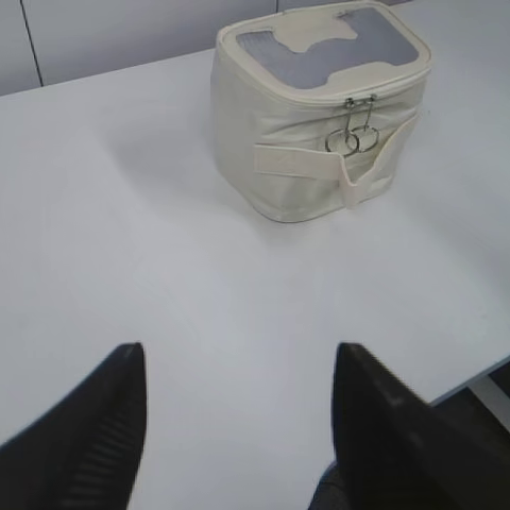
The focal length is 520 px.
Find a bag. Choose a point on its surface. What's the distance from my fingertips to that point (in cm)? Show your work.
Where the fingertips would meet: at (239, 391), depth ~ 12.0 cm
Bag: at (318, 85), depth ~ 41.7 cm
Forward = object depth - fingertip depth = 41.7 - 12.0 = 29.7 cm
Right of the fingertips ~ 6.9 cm
Down from the fingertips ~ -15.6 cm
Distance = sqrt(forward**2 + right**2 + down**2) = sqrt(29.7**2 + 6.9**2 + (-15.6)**2) = 34.2 cm
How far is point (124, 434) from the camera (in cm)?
10.0
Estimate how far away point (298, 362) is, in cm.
39.0
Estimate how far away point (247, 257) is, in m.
0.46
